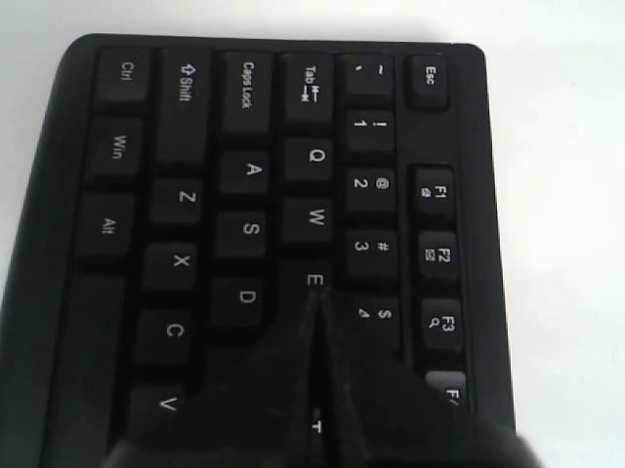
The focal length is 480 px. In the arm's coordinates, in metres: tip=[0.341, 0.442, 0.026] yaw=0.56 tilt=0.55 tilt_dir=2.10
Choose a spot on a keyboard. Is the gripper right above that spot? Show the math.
Keyboard: at (186, 210)
Going straight down, the gripper lands at: (315, 345)
Error right in the image ≈ -0.039 m
Error up in the image ≈ 0.038 m
Image right, in the arm's axes = (cos(yaw), sin(yaw)) = (cos(0.56), sin(0.56)) = (0.847, 0.531)
Image up, in the arm's axes = (-sin(yaw), cos(yaw)) = (-0.531, 0.847)
Move = error right × image right + error up × image up = -0.039 × (0.847, 0.531) + 0.038 × (-0.531, 0.847) = (-0.053, 0.011) m
New position = tip + move = (0.341, 0.442) + (-0.053, 0.011) = (0.288, 0.453) m
Length of the move = √((-0.053)² + 0.011²) = 0.054 m
Lined up (within 0.02 m)? 0.054 ≥ 0.02, so no
